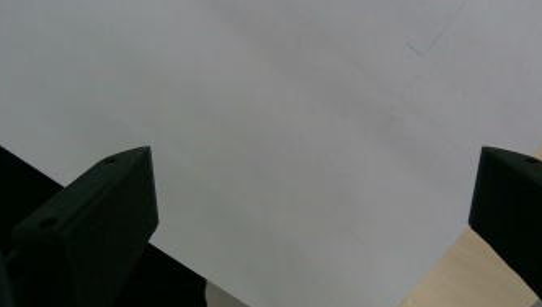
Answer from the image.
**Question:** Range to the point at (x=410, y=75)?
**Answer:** Maybe 28.3 cm.

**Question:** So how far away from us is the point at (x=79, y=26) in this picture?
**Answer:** The point at (x=79, y=26) sits about 27.9 cm away.

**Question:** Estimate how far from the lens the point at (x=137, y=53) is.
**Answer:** Depth: 28.2 cm.

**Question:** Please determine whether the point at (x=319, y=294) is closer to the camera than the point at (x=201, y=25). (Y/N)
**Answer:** N

